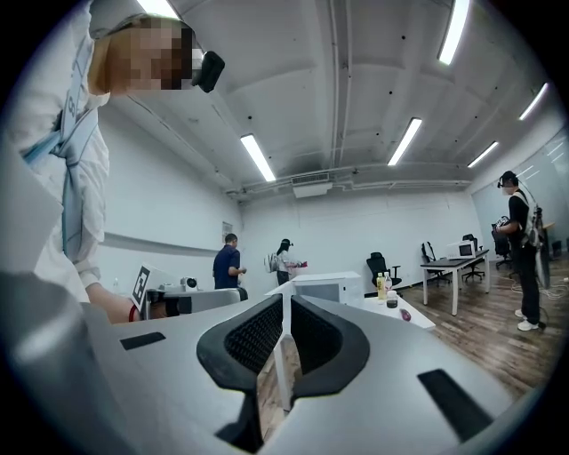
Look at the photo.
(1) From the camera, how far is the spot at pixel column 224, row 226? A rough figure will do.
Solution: 3.1 m
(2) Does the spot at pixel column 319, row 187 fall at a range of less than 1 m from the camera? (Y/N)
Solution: N
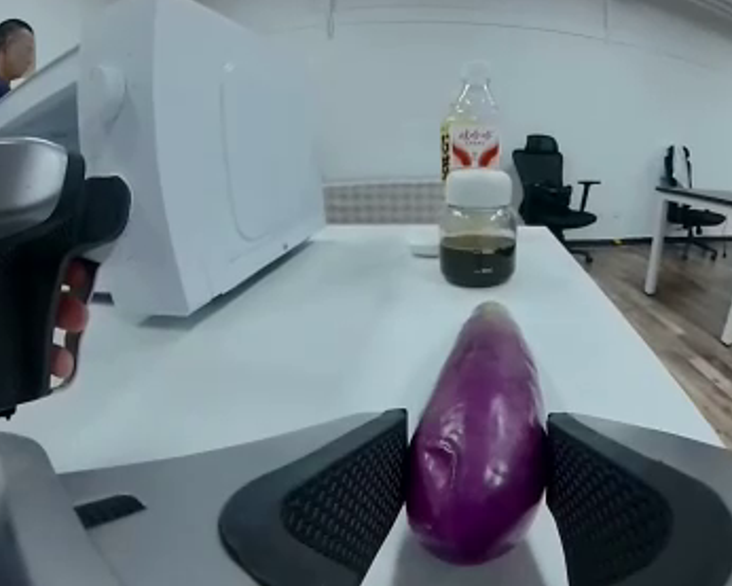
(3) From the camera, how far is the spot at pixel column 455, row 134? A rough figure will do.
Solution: 0.3 m
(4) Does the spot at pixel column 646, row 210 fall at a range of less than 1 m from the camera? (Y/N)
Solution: N
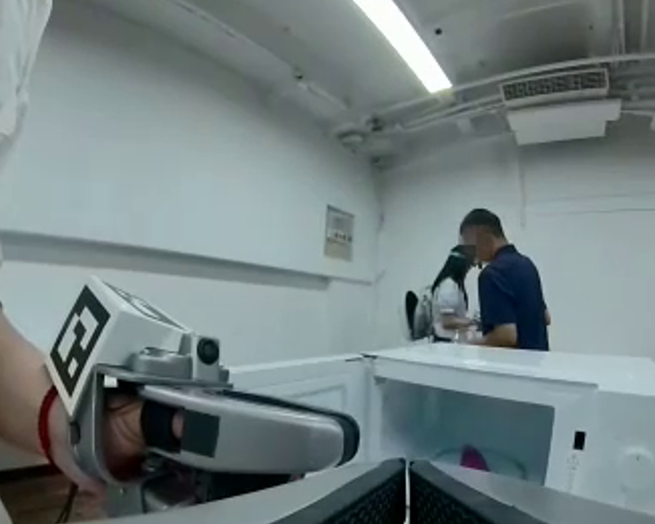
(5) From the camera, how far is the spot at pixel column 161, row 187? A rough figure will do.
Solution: 2.1 m
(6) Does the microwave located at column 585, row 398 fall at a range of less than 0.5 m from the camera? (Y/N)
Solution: Y
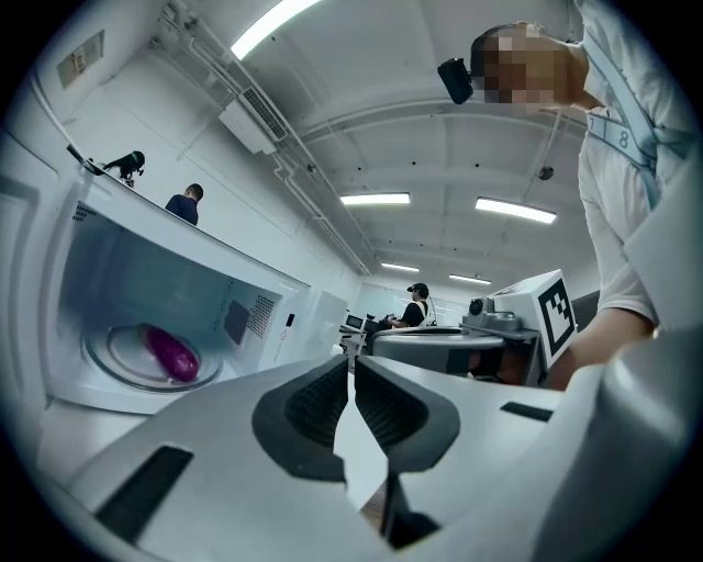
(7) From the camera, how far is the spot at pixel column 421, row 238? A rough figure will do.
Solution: 4.6 m
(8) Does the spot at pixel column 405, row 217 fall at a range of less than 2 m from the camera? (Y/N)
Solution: N
